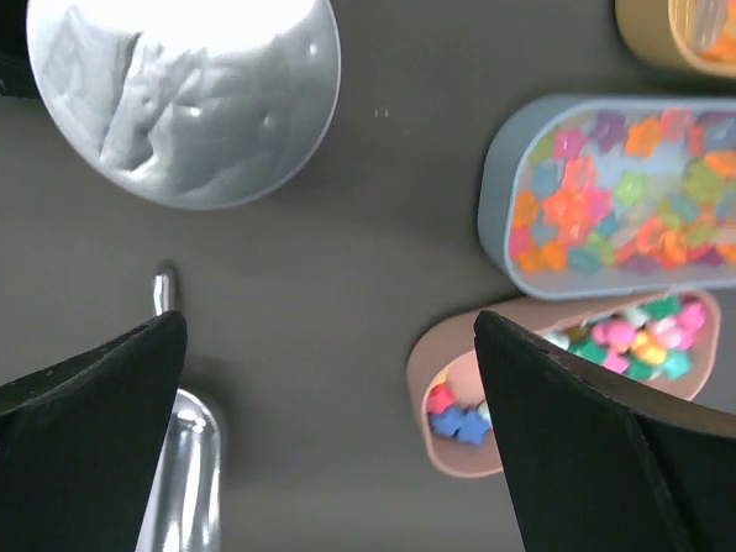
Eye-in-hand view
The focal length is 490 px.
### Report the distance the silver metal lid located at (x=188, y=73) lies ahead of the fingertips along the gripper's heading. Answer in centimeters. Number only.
4.3

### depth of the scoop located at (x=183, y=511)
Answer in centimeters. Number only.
27.3

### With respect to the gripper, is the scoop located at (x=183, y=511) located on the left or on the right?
left

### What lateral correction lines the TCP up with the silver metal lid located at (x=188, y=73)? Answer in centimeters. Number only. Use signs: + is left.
3.8

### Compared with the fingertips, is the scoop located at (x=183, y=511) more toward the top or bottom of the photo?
bottom

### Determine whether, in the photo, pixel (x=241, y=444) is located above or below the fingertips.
below

